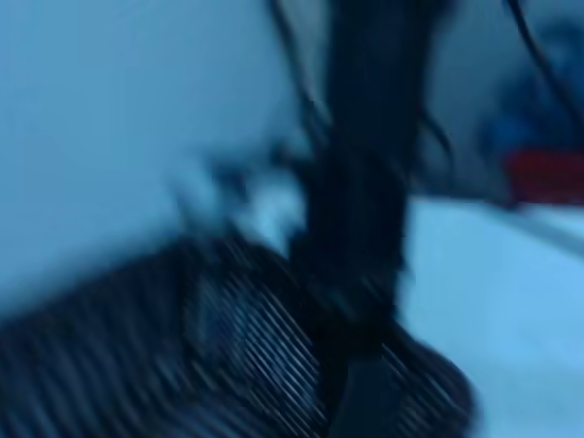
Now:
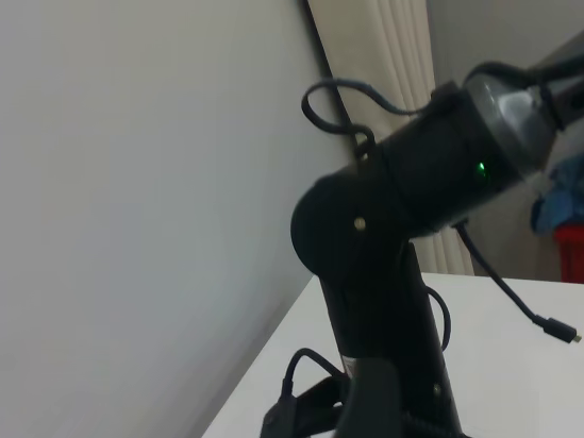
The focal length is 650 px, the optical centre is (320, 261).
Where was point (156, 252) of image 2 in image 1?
[79, 174]
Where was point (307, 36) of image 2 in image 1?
out of view
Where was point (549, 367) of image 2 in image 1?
[499, 289]
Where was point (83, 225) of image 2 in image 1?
out of view
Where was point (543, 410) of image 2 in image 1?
[492, 333]
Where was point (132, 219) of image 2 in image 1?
[48, 136]
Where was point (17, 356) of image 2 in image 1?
out of view
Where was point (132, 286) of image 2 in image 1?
[52, 212]
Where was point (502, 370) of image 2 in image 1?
[452, 293]
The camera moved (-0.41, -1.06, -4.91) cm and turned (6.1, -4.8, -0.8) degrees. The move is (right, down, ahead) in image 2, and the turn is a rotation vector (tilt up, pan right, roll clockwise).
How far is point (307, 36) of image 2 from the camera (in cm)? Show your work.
Same point in image 1: out of view, so can't triangulate
Depth ≈ 122.4 cm
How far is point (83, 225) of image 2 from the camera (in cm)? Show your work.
Same point in image 1: out of view, so can't triangulate
Depth ≈ 72.2 cm
